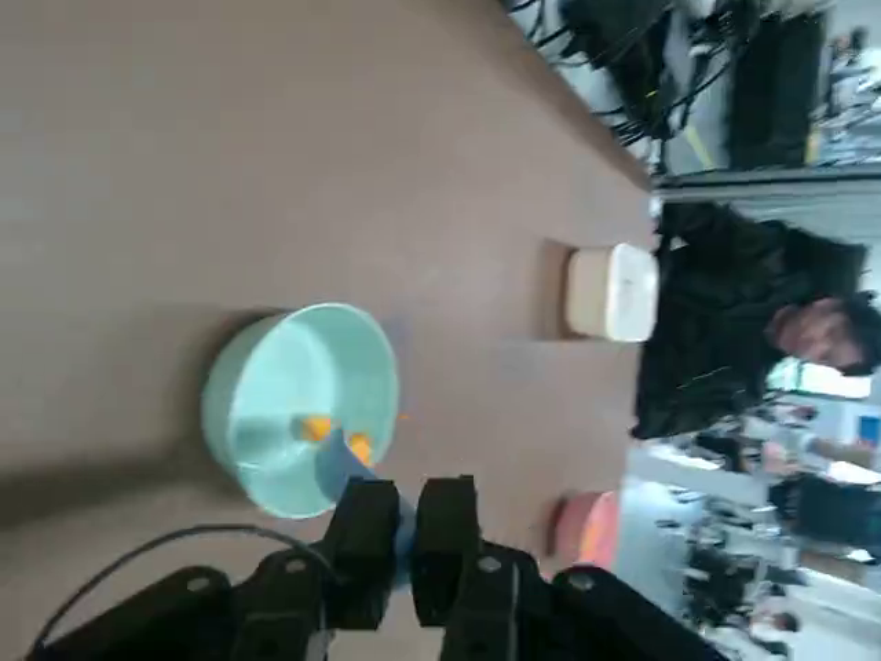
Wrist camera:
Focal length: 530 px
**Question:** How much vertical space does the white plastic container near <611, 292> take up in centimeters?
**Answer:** 6.4 cm

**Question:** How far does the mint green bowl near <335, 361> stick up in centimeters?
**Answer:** 4.5 cm

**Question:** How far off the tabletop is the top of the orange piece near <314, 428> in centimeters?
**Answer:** 1.5 cm

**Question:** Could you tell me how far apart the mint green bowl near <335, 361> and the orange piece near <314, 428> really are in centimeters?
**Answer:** 4.5 cm

